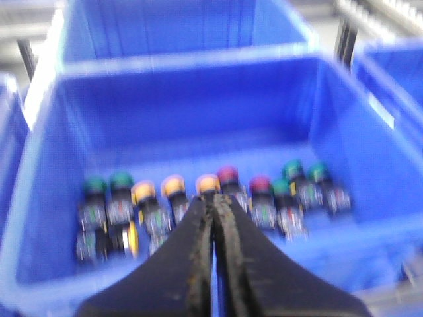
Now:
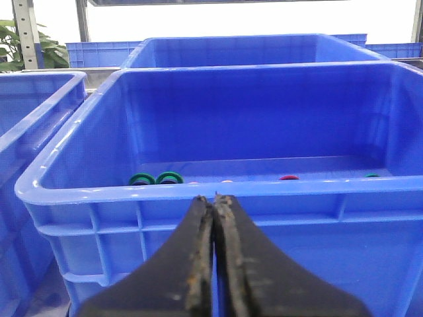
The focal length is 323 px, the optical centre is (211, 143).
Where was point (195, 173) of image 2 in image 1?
[144, 160]
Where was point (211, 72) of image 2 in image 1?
[150, 73]
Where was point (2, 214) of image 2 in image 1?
out of view
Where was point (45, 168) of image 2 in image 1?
[16, 254]
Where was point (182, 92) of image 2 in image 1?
[123, 91]
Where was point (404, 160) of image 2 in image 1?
[322, 143]
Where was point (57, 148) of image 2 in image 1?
[20, 225]
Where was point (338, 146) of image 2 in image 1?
[271, 123]
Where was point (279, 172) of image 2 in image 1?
[220, 151]
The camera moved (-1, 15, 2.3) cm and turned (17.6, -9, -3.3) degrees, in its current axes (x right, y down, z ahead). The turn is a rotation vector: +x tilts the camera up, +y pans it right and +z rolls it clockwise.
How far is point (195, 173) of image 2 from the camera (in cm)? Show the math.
Same point in image 1: (144, 160)
Lens distortion: small
With the camera's turn undone = (144, 160) rotated by (-17.6, 9, 3.3) degrees = (190, 260)
Disparity in y = 260 - 173 = 87 px
Pixels from centre = 260 - 143 = 117 px
Depth = (focal length · move down - pixels from centre · move ahead) / disparity = (323 · 15 - 117 · 2.3) / 87 = (4845 - 269.1) / 87 = 4575.9 / 87 = 52.6 cm
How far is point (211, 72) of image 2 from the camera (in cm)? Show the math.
Same point in image 1: (150, 73)
Lens distortion: small
With the camera's turn undone = (150, 73) rotated by (-17.6, 9, 3.3) degrees = (204, 172)
Disparity in y = 172 - 72 = 100 px
Pixels from centre = 172 - 143 = 29 px
Depth = (focal length · move down - pixels from centre · move ahead) / disparity = (323 · 15 - 29 · 2.3) / 100 = (4845 - 66.7) / 100 = 4778.3 / 100 = 47.8 cm
